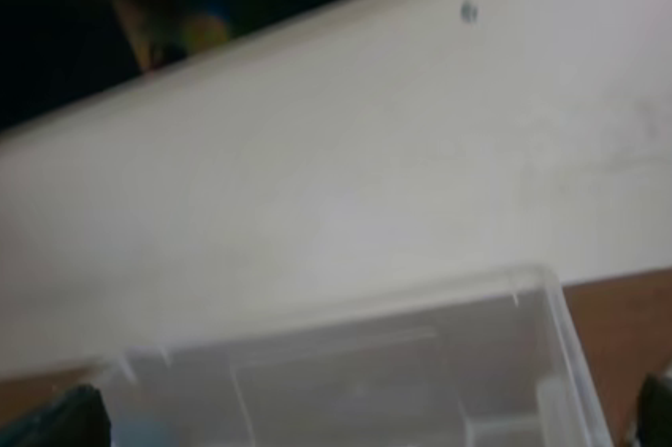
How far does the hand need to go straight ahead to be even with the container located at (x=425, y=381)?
0.25 m
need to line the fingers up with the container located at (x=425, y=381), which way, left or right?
right
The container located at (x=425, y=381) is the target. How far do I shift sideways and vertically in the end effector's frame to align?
0.06 m to the right, 0.22 m down
